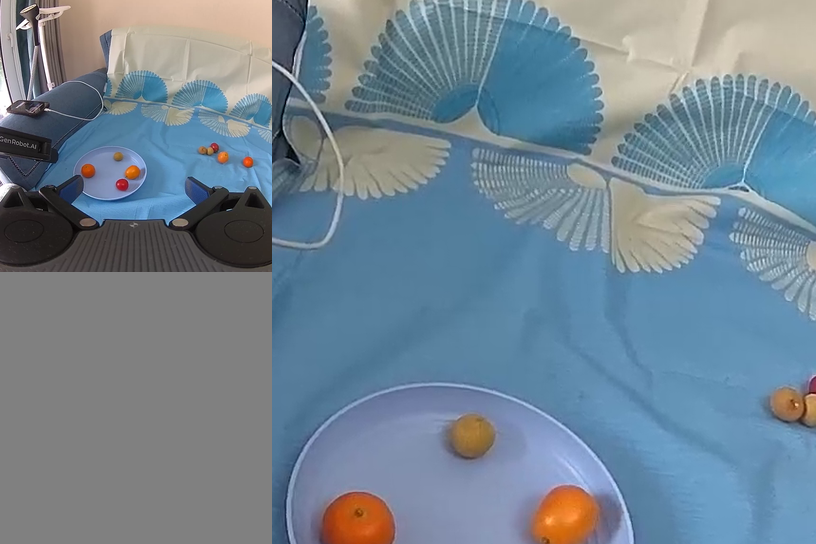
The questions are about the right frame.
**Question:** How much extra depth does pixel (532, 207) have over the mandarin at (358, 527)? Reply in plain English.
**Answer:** Seen from the camera, pixel (532, 207) lies further off than the mandarin at (358, 527) by about 34.2 cm.

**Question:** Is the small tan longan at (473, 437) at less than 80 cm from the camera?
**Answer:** yes

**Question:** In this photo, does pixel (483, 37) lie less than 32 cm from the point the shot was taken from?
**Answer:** no

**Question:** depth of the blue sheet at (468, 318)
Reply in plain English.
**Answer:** The z-distance from the camera to the blue sheet at (468, 318) is 51.8 cm.

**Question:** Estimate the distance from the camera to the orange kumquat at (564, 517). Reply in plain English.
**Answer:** Relative to the camera, the orange kumquat at (564, 517) sits at a depth of 37.1 cm.

